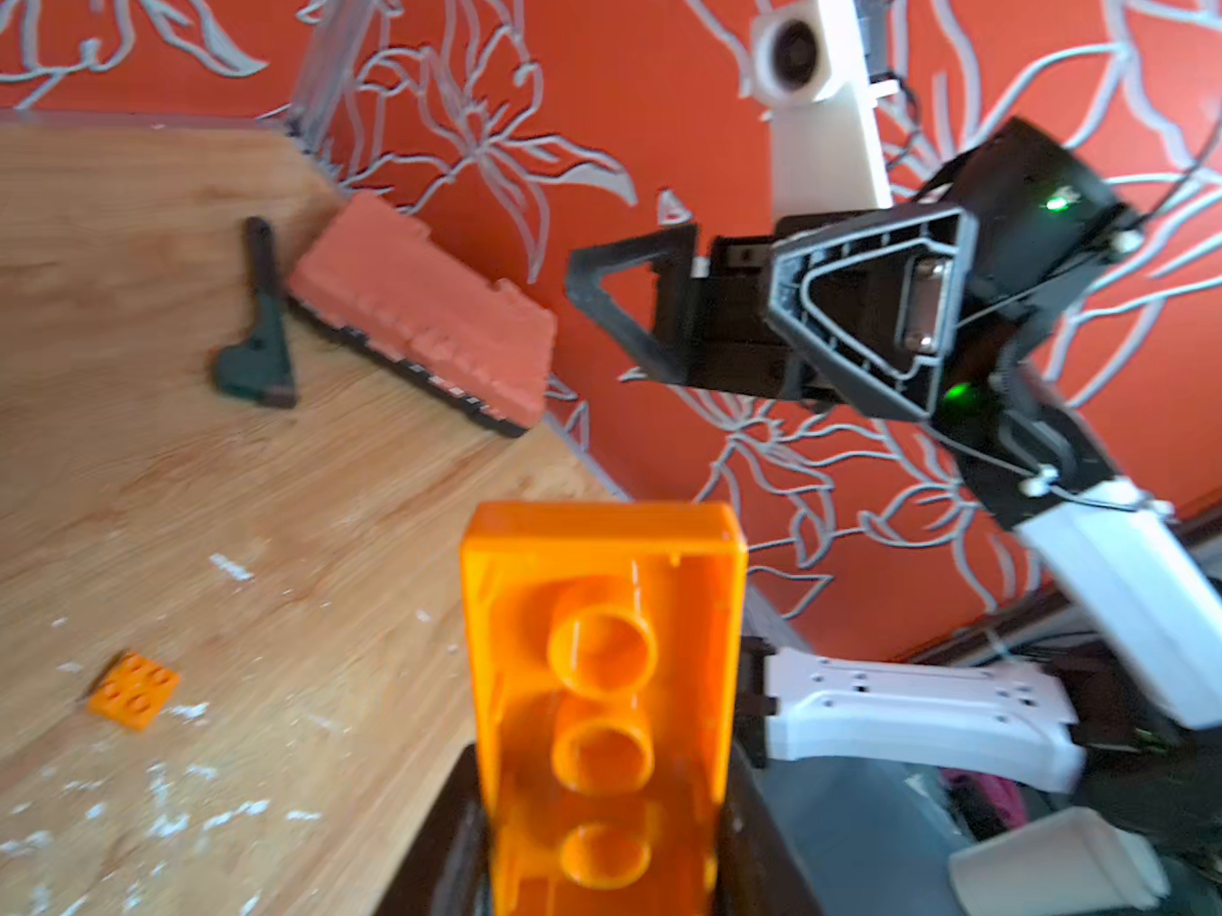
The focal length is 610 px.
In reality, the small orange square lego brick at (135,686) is 3.5 cm wide.
